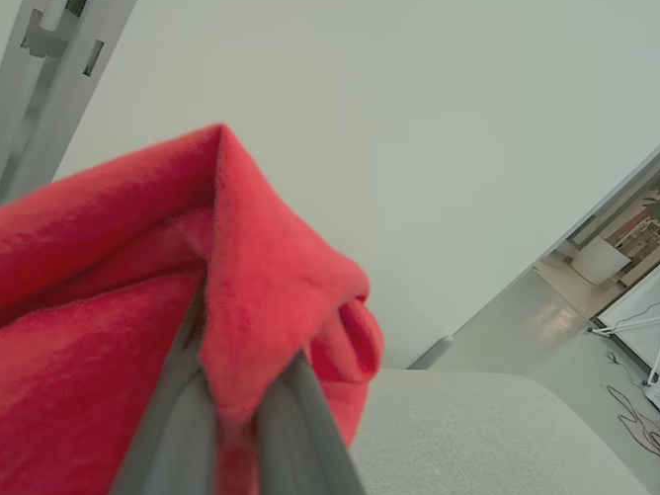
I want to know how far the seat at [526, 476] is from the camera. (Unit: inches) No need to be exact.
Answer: Roughly 22 in.
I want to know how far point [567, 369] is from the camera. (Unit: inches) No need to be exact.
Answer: Roughly 106 in.
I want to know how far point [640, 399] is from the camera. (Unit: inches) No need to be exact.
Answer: Roughly 120 in.
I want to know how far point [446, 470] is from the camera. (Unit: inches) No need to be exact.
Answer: Roughly 18 in.
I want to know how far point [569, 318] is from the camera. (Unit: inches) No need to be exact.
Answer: Roughly 140 in.
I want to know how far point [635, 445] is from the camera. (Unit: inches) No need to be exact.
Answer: Roughly 97 in.
